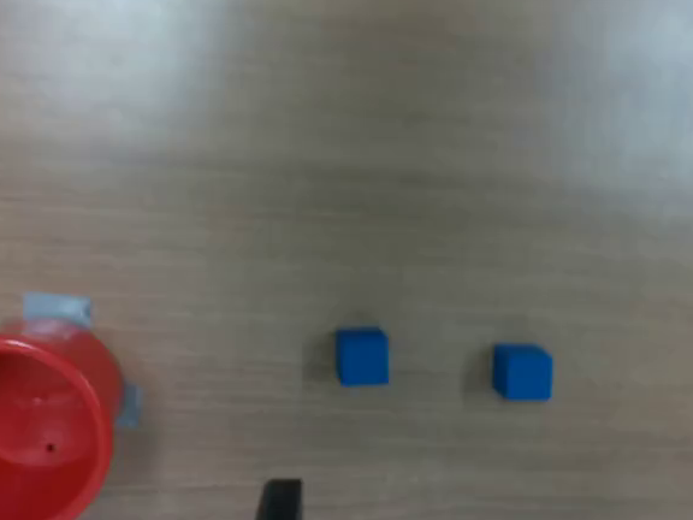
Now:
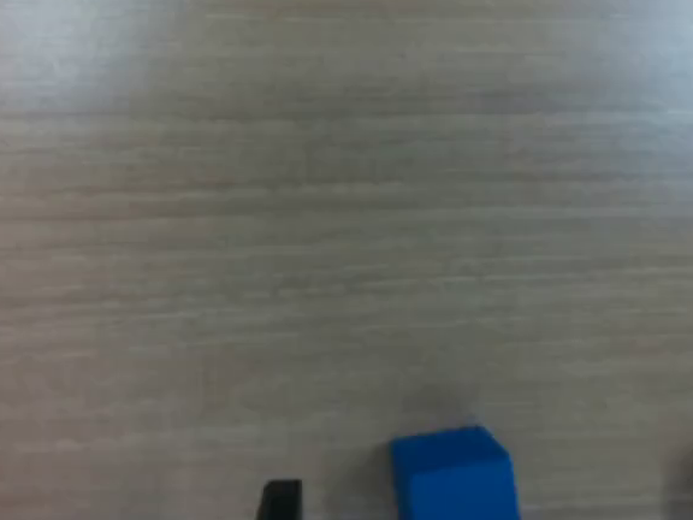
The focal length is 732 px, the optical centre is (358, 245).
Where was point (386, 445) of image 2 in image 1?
[334, 332]
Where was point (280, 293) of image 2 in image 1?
[292, 256]
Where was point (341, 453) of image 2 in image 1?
[312, 333]
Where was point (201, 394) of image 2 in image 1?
[251, 298]
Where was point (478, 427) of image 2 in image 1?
[377, 328]
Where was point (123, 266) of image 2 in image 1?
[222, 236]
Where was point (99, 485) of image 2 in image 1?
[200, 334]
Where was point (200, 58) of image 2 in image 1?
[268, 144]
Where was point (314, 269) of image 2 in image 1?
[309, 246]
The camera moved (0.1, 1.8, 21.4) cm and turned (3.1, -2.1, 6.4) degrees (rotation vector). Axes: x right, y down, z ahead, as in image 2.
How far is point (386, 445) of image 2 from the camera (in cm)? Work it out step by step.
In image 1: (334, 332)
Lens distortion: small
With the camera's turn undone = (334, 332) rotated by (-3.1, 2.1, -6.4) degrees = (373, 373)
Disparity in y = 373 − 445 = -72 px
Pixels from centre = 373 − 245 = 128 px
Depth = (focal length × move down − pixels from centre × move ahead) / disparity = (732 × 1.8 − 128 × 21.4) / (-72) = (1317.6 − 2739.2) / (-72) = -1421.6 / (-72) = 19.7 cm
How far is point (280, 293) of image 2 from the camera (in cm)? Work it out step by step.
In image 1: (292, 256)
Lens distortion: small
With the camera's turn undone = (292, 256) rotated by (-3.1, 2.1, -6.4) degrees = (323, 301)
Disparity in x = 323 − 280 = 43 px
Pixels from centre = 323 − 358 = -35 px
Depth = (focal length × move right − pixels from centre × move ahead) / disparity = (732 × 0.1 − (-35) × 21.4) / 43 = (73.2 − (-749)) / 43 = 822.2 / 43 = 19.1 cm
